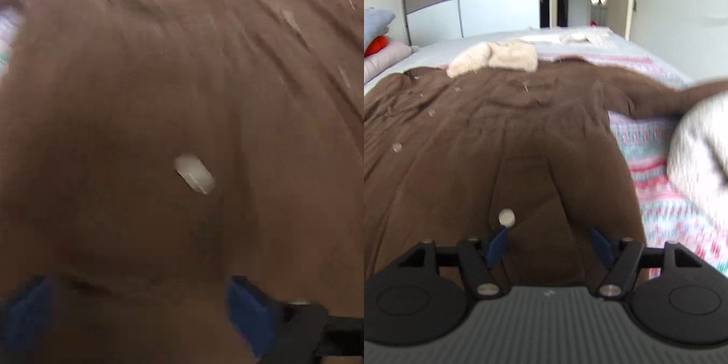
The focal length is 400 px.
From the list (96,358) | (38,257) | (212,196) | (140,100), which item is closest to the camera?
(96,358)

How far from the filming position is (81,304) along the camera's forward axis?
6.52 inches

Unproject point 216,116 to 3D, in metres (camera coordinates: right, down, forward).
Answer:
(0.021, -0.039, 0.239)

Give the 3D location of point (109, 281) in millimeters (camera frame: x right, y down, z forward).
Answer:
(-32, 44, 173)

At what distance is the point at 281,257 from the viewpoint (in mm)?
187

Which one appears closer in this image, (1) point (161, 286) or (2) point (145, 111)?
(1) point (161, 286)

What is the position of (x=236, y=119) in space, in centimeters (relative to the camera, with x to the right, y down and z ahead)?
(3.3, -3.7, 23.8)

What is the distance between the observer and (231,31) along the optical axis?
0.312m

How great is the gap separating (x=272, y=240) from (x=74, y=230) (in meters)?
0.096

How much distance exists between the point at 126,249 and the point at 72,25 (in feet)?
0.668

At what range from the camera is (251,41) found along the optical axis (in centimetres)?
30.4

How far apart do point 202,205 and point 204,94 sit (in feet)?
0.278

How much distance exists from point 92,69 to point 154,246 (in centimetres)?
13.6

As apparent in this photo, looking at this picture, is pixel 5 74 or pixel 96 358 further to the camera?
pixel 5 74

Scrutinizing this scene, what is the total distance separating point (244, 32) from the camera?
0.315 m

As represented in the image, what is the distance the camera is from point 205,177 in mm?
211

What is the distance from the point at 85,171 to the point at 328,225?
12.8 centimetres

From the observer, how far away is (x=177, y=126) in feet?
0.760

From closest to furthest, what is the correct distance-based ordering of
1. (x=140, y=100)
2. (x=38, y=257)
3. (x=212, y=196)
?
(x=38, y=257) → (x=212, y=196) → (x=140, y=100)

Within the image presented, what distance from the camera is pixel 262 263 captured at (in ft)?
0.608

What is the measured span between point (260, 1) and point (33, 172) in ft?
1.008

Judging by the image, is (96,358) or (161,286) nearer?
(96,358)

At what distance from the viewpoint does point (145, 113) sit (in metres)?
0.235
